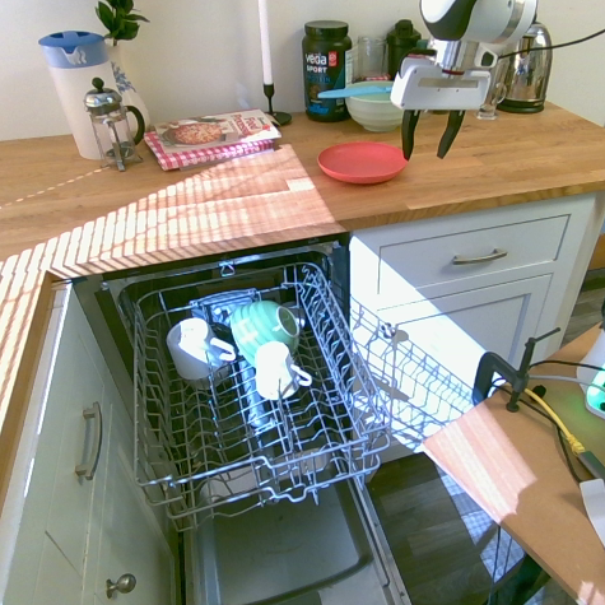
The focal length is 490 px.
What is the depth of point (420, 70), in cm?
82.4
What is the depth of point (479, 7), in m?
0.675
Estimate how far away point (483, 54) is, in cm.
84.6
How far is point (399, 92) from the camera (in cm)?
83.7
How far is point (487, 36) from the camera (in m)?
0.727
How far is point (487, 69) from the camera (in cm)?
88.1
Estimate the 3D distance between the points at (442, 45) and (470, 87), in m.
0.113
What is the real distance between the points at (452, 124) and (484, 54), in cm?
13.0
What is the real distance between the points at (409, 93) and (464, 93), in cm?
12.4
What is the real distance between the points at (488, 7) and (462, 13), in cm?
4.4
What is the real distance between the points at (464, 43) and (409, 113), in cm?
13.9
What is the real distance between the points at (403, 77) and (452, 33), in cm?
13.8
